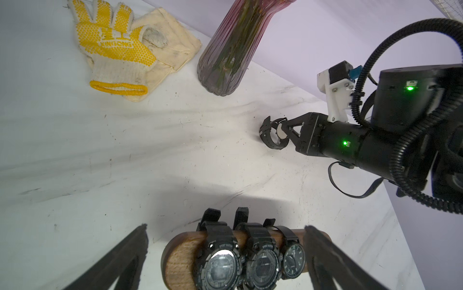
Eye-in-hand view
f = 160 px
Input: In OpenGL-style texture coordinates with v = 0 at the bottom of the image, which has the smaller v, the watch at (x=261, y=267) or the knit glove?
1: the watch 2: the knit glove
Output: 1
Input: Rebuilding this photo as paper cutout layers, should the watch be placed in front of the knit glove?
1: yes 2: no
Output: 1
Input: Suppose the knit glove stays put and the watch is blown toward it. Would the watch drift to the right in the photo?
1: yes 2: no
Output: 2
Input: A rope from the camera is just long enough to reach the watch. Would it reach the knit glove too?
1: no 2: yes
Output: 1
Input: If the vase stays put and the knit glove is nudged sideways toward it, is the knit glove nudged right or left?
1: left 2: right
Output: 2
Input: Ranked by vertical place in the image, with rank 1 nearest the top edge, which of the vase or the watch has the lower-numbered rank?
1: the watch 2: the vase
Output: 2
